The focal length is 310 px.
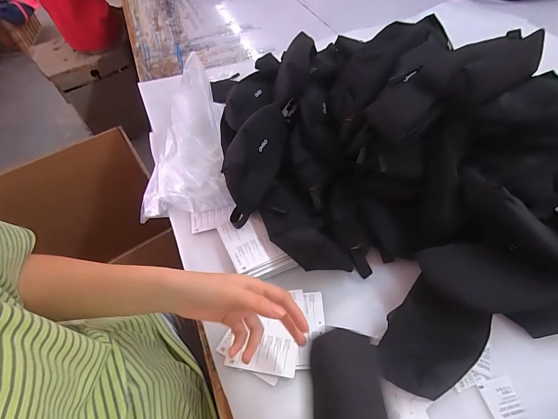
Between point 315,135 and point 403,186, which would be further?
point 315,135

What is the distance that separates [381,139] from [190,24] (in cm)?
92.6

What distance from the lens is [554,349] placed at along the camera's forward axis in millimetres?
388

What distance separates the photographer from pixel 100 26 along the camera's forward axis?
4.513 feet

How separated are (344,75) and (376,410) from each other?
491mm

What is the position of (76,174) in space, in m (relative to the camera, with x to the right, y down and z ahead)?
(-0.720, -0.124, 1.098)

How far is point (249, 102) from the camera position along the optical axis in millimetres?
545

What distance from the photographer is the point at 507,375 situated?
0.37 m

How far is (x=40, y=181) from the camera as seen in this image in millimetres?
1092

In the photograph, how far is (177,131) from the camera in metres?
0.56

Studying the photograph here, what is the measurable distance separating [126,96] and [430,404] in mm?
1753

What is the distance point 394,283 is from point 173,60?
2.759 ft

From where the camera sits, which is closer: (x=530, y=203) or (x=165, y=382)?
(x=165, y=382)

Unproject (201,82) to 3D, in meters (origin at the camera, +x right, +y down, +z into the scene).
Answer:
(-0.160, -0.263, 0.637)

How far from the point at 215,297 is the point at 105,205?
989 mm

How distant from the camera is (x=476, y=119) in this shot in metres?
0.41

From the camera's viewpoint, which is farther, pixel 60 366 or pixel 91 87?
pixel 91 87

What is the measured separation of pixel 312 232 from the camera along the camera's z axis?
441 mm

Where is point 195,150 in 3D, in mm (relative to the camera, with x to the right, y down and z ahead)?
(-147, -104, 539)

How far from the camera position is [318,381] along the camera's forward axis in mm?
382

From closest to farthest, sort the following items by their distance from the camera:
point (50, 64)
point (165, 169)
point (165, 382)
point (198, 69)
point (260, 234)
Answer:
point (165, 382), point (260, 234), point (165, 169), point (198, 69), point (50, 64)

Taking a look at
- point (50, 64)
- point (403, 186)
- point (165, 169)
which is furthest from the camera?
point (50, 64)

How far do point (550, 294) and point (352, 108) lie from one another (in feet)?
1.17
